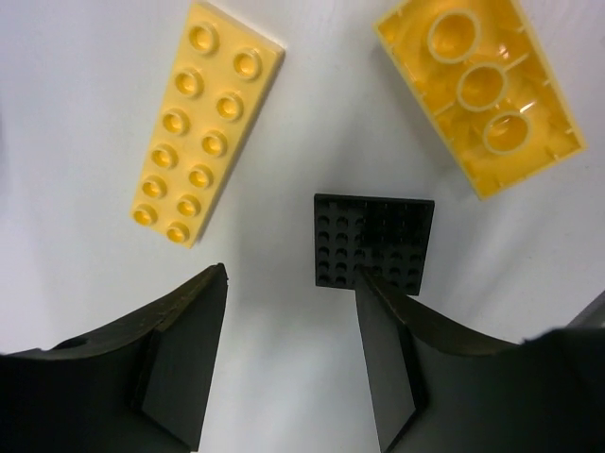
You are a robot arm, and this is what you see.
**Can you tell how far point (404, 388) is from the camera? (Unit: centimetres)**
Point (404, 388) sits about 7.7 centimetres away.

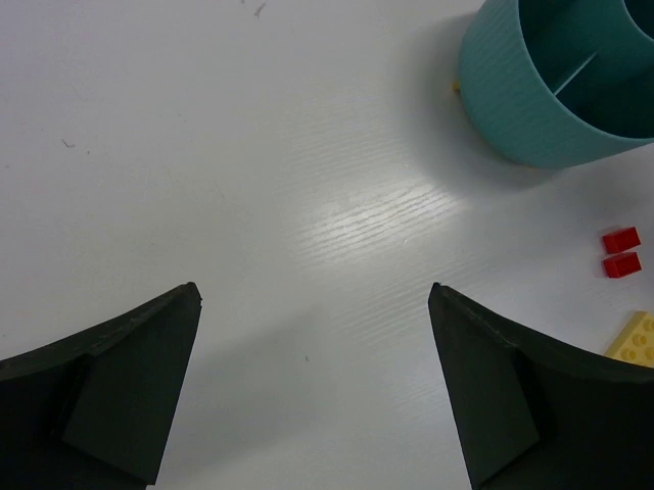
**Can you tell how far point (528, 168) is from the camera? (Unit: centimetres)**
Point (528, 168) sits about 32.6 centimetres away.

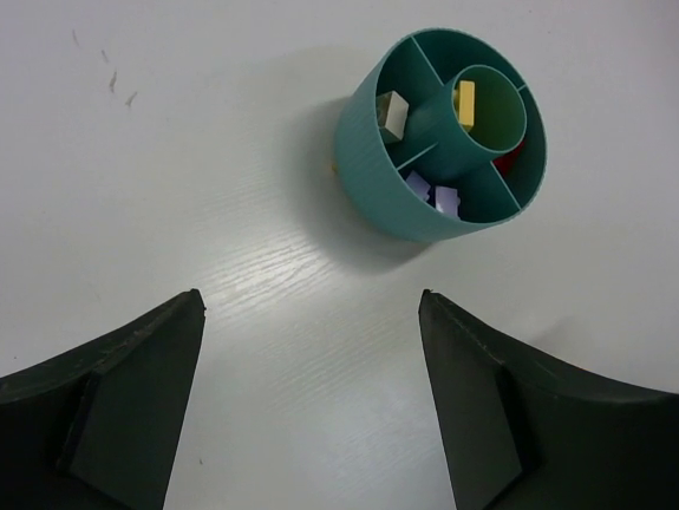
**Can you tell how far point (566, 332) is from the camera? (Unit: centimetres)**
Point (566, 332) sits about 45.0 centimetres away.

